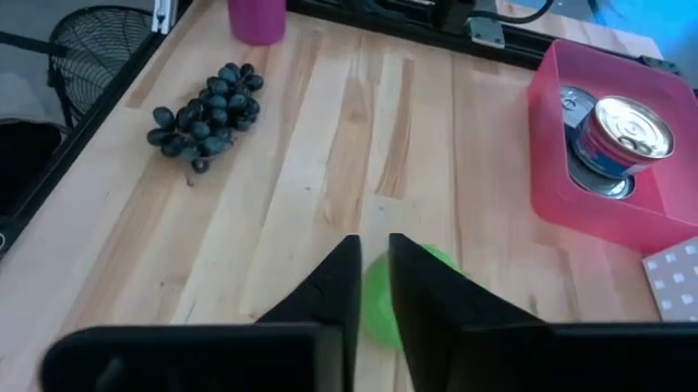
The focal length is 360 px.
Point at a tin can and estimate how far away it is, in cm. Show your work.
Pixel: (624, 137)
Endpoints: (589, 114), (651, 163)
Apparent span = sqrt((651 - 589)**2 + (163 - 114)**2) = 79 px
True span ~ 7.6 cm
Depth = focal length * true span / apparent span = 360 * 7.6 / 79 = 34.6 cm
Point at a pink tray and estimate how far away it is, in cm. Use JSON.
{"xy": [646, 222], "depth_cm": 33.6}
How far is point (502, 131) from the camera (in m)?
0.448
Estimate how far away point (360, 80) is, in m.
0.455
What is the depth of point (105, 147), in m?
0.341
